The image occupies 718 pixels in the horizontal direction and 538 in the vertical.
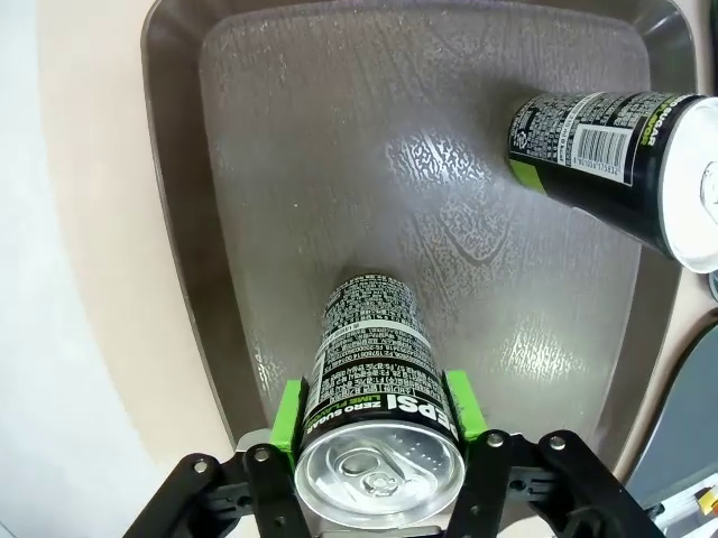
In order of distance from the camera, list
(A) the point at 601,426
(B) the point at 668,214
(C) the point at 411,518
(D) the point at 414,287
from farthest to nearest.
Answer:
(A) the point at 601,426 > (D) the point at 414,287 > (C) the point at 411,518 > (B) the point at 668,214

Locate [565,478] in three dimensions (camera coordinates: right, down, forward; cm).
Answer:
(5.1, 5.0, 8.2)

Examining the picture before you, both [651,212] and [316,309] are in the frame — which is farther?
[316,309]

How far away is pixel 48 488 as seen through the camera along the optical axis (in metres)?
0.305

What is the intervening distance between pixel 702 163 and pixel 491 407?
0.695 feet

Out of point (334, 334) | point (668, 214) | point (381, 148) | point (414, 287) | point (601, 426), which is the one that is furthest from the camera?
point (601, 426)

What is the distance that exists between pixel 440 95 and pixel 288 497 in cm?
17.6

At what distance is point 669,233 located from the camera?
8.4 cm

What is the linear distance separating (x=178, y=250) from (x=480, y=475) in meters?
0.162

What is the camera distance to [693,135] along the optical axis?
0.075 metres

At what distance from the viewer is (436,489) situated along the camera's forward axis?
0.107m

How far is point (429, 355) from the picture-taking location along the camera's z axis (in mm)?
142

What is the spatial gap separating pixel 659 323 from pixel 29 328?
17.20 inches

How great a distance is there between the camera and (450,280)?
0.216 m

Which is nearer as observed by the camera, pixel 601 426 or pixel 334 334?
pixel 334 334

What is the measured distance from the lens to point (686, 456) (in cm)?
31.5

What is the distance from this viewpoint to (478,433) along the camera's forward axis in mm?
106

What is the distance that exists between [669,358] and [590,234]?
0.153m

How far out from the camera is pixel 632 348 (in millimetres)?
238

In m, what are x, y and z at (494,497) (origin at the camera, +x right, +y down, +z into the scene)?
(0.030, 0.050, 0.078)

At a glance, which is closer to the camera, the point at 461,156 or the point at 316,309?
the point at 461,156

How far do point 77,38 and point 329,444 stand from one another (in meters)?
0.234

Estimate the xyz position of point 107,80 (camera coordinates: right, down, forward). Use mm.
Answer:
(-133, -103, 168)
